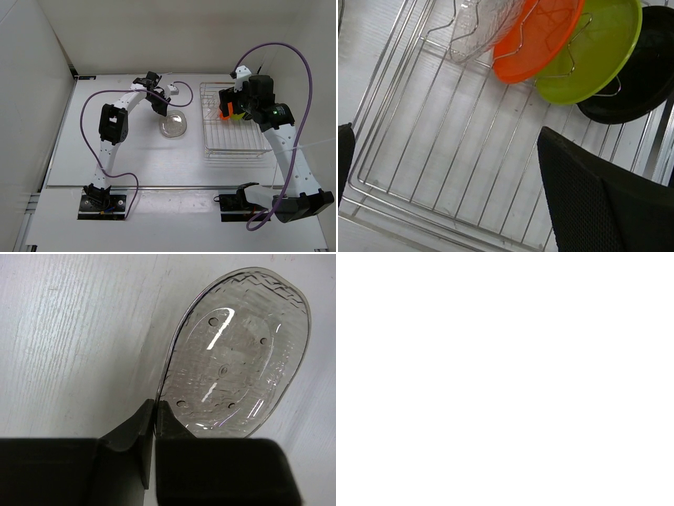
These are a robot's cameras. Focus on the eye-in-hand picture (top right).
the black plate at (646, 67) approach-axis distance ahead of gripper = 164 mm
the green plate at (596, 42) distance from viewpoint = 356 mm
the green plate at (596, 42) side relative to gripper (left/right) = right
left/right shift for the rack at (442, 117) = 17 mm to the left
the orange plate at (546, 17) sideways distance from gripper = 102 mm to the right
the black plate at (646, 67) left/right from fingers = 207 mm to the right
